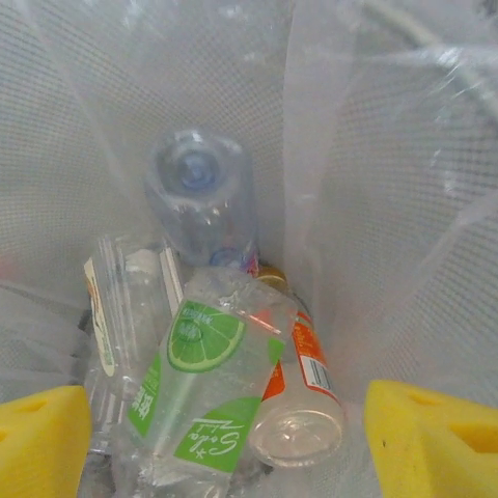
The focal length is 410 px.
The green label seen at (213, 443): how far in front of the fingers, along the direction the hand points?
2.9 in
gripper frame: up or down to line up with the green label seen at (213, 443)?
down
